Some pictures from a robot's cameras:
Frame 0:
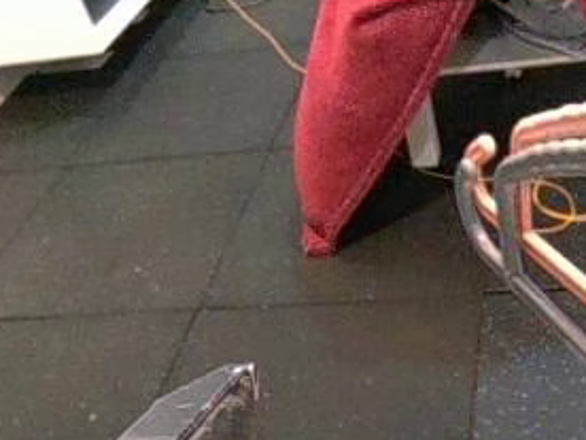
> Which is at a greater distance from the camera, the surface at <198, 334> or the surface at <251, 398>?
the surface at <198, 334>
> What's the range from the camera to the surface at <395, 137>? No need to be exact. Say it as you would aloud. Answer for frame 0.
four feet
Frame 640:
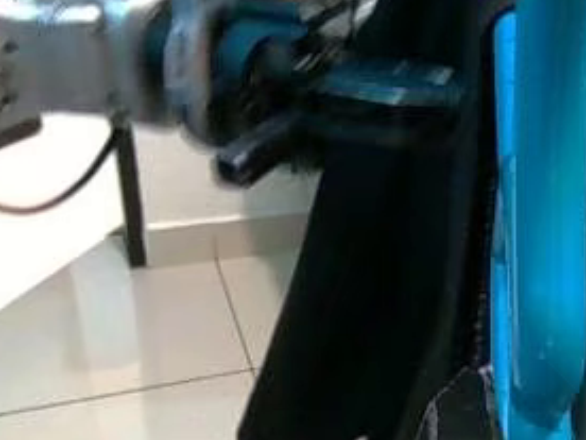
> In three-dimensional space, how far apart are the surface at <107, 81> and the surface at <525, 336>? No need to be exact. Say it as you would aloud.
one foot
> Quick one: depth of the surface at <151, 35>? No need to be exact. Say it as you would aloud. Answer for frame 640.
one foot
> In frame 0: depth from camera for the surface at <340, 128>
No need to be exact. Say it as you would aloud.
four feet
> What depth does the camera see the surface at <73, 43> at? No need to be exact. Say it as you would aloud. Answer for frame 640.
one foot
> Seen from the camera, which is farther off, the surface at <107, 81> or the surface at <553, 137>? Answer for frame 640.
the surface at <107, 81>
